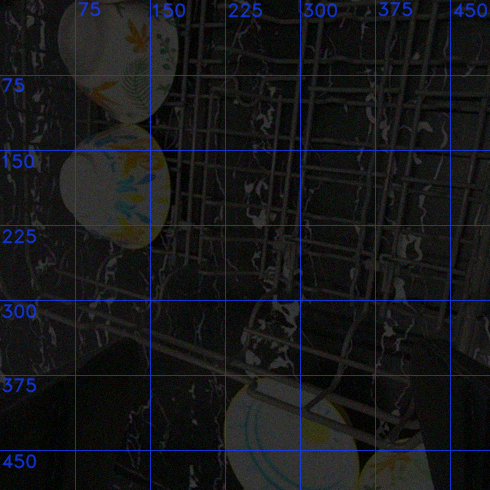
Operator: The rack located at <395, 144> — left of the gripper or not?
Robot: no
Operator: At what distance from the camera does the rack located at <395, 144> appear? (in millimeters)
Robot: 345 mm
